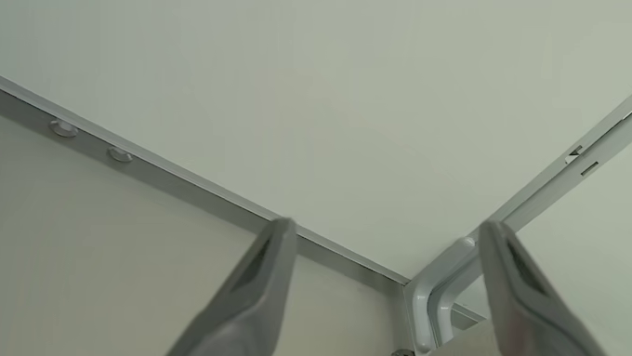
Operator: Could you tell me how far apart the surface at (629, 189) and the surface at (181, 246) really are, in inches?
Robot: 31.1 in
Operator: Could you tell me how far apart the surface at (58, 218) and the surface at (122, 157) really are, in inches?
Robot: 6.6 in
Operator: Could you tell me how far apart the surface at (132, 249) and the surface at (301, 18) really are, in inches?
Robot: 15.9 in
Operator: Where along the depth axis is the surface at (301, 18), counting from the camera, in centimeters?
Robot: 61.3 cm
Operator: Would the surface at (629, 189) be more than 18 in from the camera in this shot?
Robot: yes
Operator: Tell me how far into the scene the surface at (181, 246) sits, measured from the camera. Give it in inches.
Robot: 29.2 in
